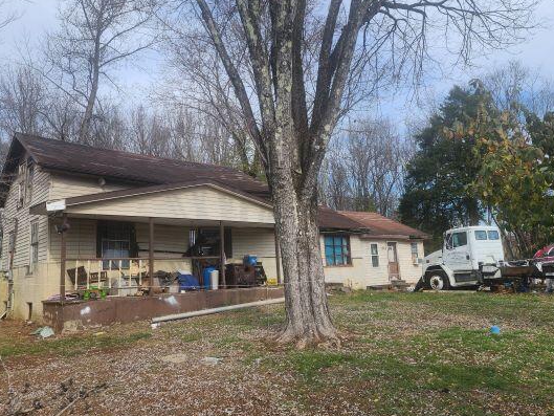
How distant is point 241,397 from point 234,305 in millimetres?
7813

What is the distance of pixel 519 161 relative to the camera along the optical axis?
382cm

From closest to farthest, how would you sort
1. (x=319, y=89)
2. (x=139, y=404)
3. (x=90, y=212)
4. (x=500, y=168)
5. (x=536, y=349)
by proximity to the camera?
1. (x=500, y=168)
2. (x=139, y=404)
3. (x=536, y=349)
4. (x=319, y=89)
5. (x=90, y=212)

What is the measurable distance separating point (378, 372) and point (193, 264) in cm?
1101

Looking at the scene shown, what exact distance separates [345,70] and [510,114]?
11.6ft

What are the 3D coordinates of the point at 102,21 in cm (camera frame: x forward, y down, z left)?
(2563, -1021, 958)

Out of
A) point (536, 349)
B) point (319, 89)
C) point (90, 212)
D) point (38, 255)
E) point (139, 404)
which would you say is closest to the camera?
point (139, 404)

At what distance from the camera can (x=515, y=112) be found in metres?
4.63

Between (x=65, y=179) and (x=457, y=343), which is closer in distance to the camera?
(x=457, y=343)

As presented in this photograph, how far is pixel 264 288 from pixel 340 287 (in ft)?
16.7

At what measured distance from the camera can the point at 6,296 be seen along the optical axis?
16595mm

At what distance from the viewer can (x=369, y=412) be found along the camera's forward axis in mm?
4384

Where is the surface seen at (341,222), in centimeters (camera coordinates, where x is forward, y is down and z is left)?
(2085, 66, -291)

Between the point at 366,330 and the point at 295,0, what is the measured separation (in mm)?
5581

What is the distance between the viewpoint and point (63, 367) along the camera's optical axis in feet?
22.7

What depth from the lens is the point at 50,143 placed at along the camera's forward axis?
15698mm

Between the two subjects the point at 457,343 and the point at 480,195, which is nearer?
the point at 480,195

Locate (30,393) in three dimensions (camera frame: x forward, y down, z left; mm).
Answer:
(5547, 2197, 2916)

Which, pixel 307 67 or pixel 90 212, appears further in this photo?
pixel 307 67

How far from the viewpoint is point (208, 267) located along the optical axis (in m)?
15.1

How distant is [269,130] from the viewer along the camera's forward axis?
23.4ft

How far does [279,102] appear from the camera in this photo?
7146mm

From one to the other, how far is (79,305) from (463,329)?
27.8 feet
